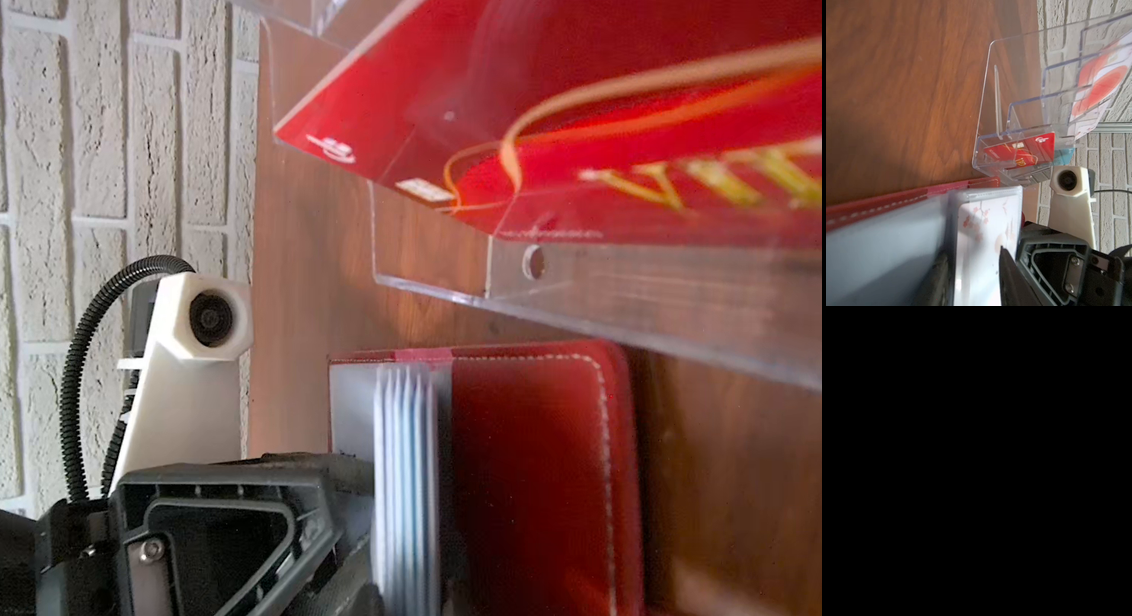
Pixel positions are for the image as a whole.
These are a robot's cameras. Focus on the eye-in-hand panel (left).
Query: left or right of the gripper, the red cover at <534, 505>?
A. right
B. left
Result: A.
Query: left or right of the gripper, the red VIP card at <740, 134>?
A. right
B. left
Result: A.
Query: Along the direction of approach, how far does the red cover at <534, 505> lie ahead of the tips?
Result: 0.8 centimetres
